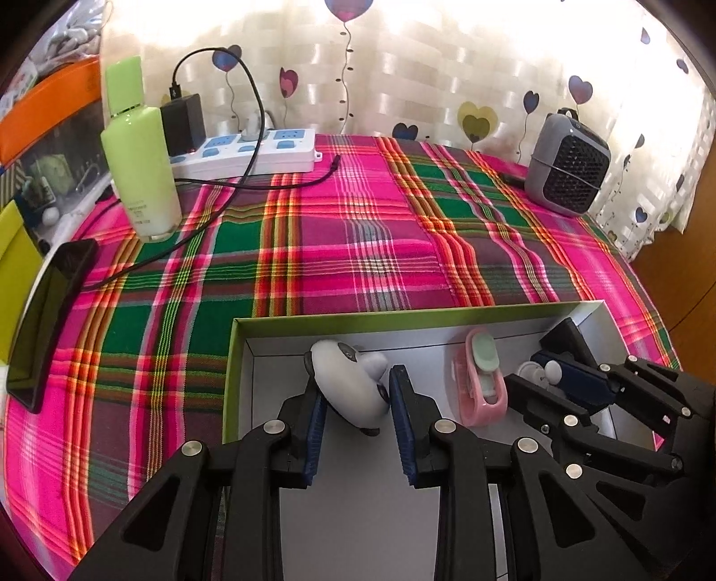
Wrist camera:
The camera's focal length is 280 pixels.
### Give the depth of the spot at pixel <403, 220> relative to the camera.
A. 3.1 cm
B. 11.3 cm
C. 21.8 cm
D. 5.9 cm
C

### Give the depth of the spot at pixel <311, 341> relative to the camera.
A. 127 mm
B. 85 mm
A

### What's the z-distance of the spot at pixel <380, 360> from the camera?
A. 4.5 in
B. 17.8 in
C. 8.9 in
A

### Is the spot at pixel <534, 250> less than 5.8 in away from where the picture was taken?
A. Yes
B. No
B

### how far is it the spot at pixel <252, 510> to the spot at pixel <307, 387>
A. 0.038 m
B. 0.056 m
B

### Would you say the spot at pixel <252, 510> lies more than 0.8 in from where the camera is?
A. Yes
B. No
A

